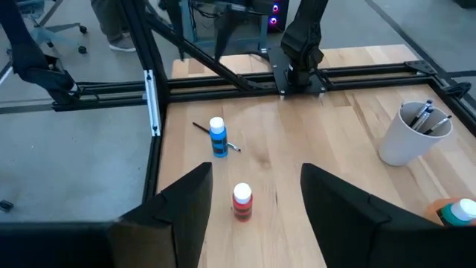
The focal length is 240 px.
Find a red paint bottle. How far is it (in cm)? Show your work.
Position in the image: (242, 190)
Edges: (233, 202), (252, 202)
Size in pixels = 252 - 233 = 19 px
Actual size ≈ 3.1 cm
Distance from the camera = focal length * actual size / size in pixels = 240 * 3.1 / 19 = 39.2 cm
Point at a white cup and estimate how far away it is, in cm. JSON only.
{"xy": [405, 144], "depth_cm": 44.4}
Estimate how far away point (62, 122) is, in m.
1.712
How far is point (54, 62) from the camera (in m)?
0.538
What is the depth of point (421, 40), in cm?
226.9
